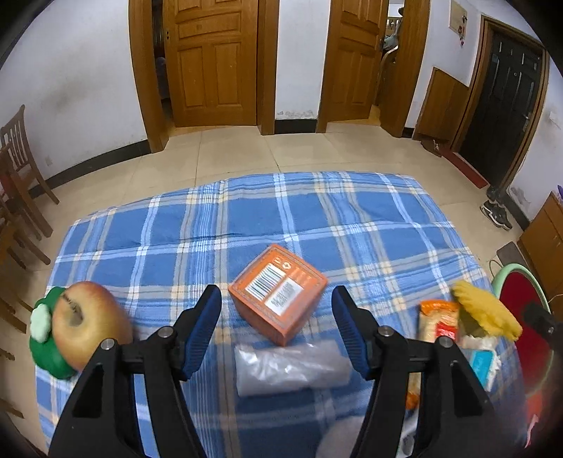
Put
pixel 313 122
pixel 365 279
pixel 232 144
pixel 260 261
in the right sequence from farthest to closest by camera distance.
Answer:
pixel 313 122, pixel 232 144, pixel 365 279, pixel 260 261

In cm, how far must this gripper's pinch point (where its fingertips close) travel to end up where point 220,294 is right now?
3.7

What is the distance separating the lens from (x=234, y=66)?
4.196 ft

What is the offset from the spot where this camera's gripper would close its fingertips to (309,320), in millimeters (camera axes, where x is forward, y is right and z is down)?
(24, 23, 32)

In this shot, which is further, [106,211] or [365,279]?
[106,211]

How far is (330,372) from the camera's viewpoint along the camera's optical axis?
105mm

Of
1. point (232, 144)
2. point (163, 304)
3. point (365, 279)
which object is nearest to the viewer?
point (163, 304)

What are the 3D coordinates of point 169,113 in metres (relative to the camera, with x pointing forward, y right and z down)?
(1.689, -1.078, -1.170)

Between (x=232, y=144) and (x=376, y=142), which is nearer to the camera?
(x=232, y=144)

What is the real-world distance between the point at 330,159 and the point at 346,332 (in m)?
1.43

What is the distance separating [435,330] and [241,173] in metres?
1.24

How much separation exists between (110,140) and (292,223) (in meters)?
1.77

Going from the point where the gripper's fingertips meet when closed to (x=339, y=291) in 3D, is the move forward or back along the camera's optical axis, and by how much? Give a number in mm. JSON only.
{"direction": "back", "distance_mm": 24}

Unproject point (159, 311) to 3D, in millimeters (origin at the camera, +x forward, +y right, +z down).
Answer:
(149, -98, 64)

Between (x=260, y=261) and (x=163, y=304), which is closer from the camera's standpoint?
(x=260, y=261)

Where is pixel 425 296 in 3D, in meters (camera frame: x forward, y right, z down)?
(0.165, 0.140, 0.061)

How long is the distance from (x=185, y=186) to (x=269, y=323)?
3.966 ft

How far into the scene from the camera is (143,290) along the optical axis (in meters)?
0.16

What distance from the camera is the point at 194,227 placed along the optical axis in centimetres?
20.7

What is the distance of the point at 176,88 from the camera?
139.1 centimetres

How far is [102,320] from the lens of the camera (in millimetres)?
94

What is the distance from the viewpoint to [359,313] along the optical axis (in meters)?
0.09

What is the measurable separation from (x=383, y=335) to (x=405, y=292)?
0.411ft

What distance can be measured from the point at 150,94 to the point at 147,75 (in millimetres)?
149

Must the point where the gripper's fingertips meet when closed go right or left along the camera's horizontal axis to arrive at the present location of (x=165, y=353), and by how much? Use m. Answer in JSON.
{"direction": "left", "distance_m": 0.040}

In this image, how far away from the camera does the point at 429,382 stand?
48mm

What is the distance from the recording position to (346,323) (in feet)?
0.29
